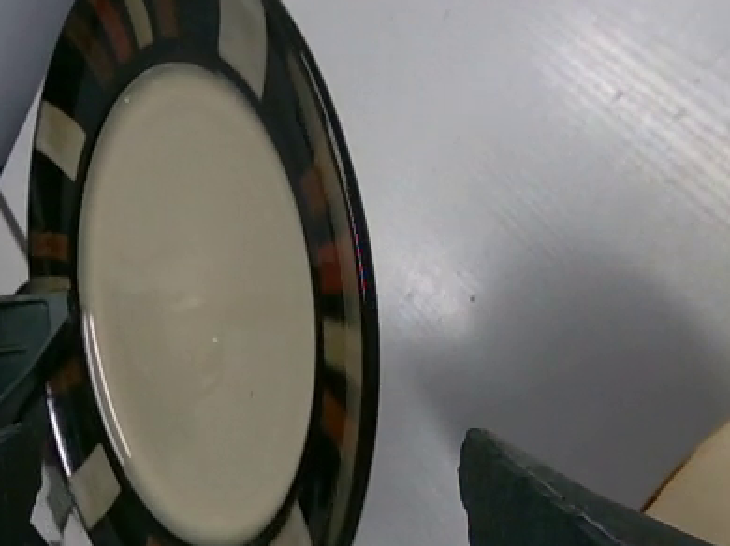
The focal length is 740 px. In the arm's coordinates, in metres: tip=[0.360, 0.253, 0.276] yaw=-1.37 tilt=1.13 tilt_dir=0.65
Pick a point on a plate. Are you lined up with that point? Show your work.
Plate: pixel (197, 221)
Where the gripper would land if lowered vertically: (332, 436)
Error right in the picture ~ -0.065 m
Error up in the picture ~ 0.064 m
Picture right, in the arm's axes = (cos(yaw), sin(yaw)) = (cos(-1.37), sin(-1.37)) = (0.199, -0.980)
Picture up, in the arm's axes = (-sin(yaw), cos(yaw)) = (0.980, 0.199)
Move = error right * picture right + error up * picture up = -0.065 * (0.199, -0.980) + 0.064 * (0.980, 0.199) = (0.050, 0.076) m
Goal = tip + move = (0.360, 0.253) + (0.050, 0.076) = (0.410, 0.329) m
Distance to move = sqrt(0.050**2 + 0.076**2) = 0.091 m
Lined up (within 0.02 m)? 0.091 >= 0.02, so no
